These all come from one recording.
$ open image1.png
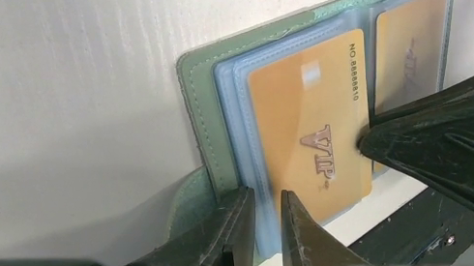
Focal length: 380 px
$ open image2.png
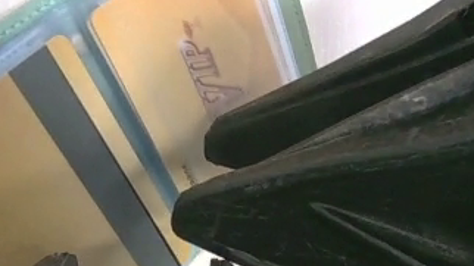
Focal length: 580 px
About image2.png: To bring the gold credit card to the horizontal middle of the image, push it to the right.
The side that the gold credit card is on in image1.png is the right.
